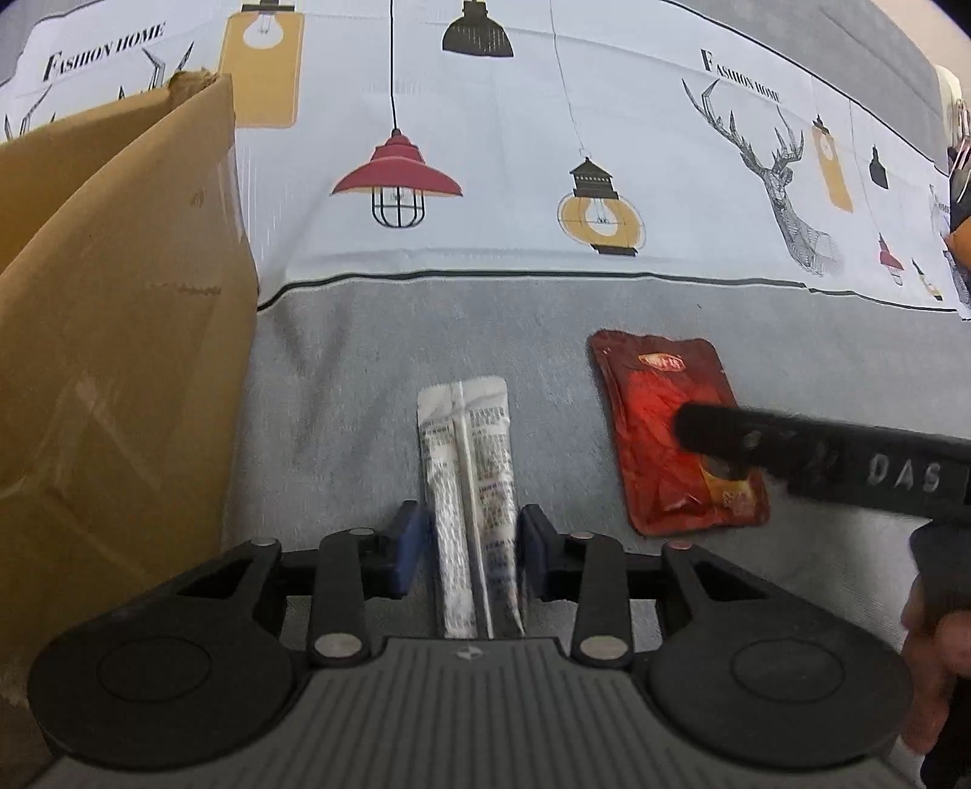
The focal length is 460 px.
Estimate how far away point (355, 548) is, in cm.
9.6
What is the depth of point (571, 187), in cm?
27.6
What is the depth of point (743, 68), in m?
0.311
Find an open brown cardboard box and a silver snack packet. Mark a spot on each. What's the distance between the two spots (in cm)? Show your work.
Open brown cardboard box: at (102, 365), depth ≈ 7.8 cm
Silver snack packet: at (471, 486), depth ≈ 15.5 cm
Gap across the image ≈ 9.2 cm
Depth gap = 15.5 - 7.8 = 7.7 cm
Total distance = √(gap across the image² + depth gap²) = √(9.2² + 7.7²) = 12.0 cm
